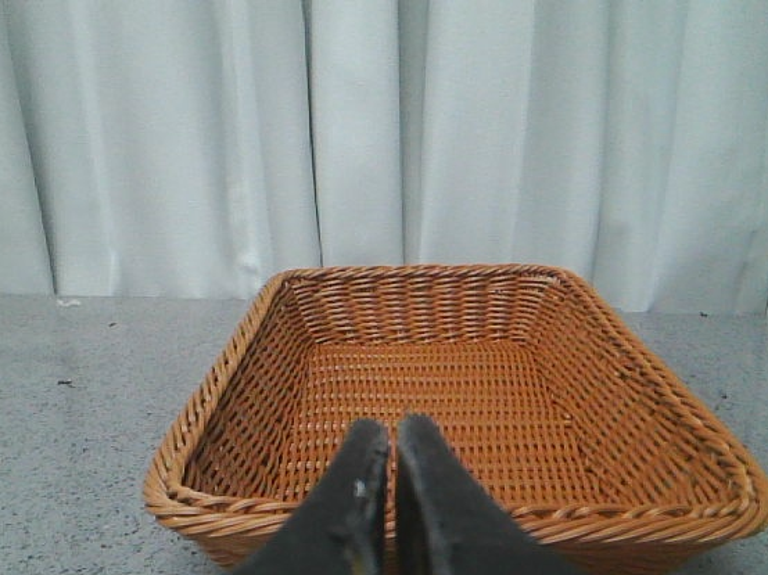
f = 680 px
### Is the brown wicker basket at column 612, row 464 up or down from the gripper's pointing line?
down

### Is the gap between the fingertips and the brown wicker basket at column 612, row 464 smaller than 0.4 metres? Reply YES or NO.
YES

